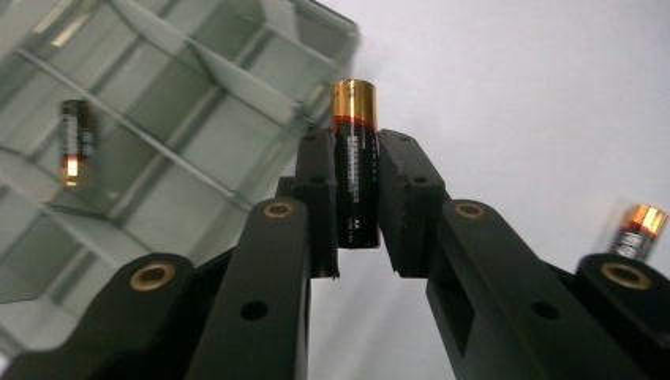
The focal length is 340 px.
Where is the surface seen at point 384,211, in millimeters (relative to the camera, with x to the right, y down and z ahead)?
(15, 6, 97)

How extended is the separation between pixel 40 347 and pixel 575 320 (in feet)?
0.725

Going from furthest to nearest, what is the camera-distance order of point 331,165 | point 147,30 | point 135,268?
point 147,30, point 331,165, point 135,268

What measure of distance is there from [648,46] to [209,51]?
0.246 meters

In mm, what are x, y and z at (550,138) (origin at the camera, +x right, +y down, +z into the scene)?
(120, -28, 187)

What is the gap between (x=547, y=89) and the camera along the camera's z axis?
194mm

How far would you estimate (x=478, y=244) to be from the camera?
0.066 metres

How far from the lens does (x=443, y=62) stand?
0.650 ft

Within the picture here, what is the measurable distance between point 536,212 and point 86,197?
0.222 metres

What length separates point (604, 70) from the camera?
0.196 m

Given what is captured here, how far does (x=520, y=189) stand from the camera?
18.1 cm

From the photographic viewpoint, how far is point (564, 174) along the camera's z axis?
0.599 feet

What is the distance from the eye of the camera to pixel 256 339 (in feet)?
0.155

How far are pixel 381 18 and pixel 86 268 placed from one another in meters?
0.214

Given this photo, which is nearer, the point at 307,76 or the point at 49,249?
the point at 49,249

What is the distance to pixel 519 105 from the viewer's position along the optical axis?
19.2 cm

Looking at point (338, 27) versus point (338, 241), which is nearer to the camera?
point (338, 241)

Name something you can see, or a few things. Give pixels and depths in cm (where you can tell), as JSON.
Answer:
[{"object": "blurred battery", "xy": [637, 230], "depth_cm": 16.5}, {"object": "clear compartment box", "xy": [158, 95]}]
